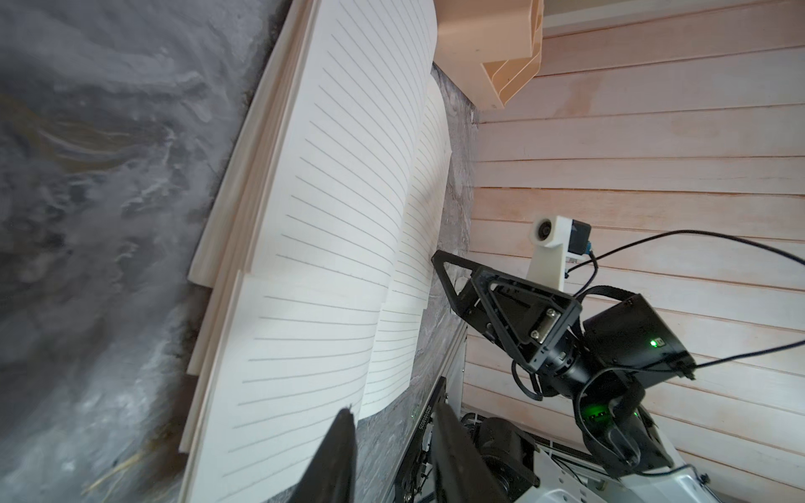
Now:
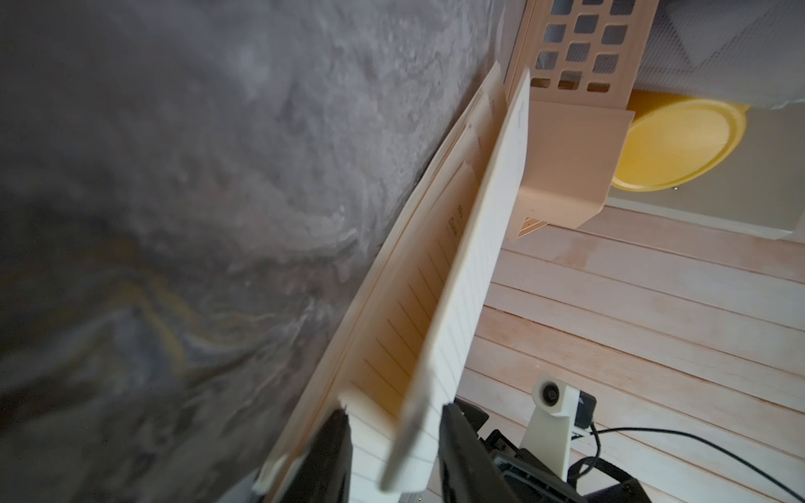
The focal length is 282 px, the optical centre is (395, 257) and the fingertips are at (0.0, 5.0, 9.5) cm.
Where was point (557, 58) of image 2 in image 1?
out of view
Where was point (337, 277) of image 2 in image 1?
[194, 116]
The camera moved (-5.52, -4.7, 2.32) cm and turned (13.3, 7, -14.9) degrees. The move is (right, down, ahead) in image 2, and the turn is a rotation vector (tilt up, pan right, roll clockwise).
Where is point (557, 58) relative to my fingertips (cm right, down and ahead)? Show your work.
In image 1: out of view, so can't triangulate
Estimated depth ≈ 22.1 cm
Right of the camera ≈ 12.7 cm
Down from the camera ≈ -14.7 cm
Offset = (right, down, depth) - fingertips = (12.7, -14.7, 22.1) - (0.0, 5.0, 9.5) = (12.7, -19.7, 12.6) cm
Between the fingers? no
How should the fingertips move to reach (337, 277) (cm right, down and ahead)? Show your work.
In image 1: (194, 116)
Lens distortion: small
With the camera's turn undone = (194, 116) rotated by (-13.3, -7, 14.9) degrees = (199, 133)
Disparity in y = 133 - 277 = -144 px
Pixels from centre = 133 - 257 = -124 px
Depth = (focal length * move down - pixels from centre * move ahead) / disparity = (282 * (-4.7) - (-124) * 2.32) / (-144) = (-1325.4 - (-287.68)) / (-144) = -1037.72 / (-144) = 7.2 cm
Right of the camera = (x - centre x) * depth / focal length = (337 - 395) * 7.2 / 282 = -1.5 cm
Down from the camera = (y - centre y) * depth / focal length = (277 - 257) * 7.2 / 282 = 0.5 cm
Offset = (right, down, depth) - fingertips = (-1.5, 0.5, 7.2) - (0.0, 5.0, 9.5) = (-1.5, -4.5, -2.3) cm
Between the fingers? no
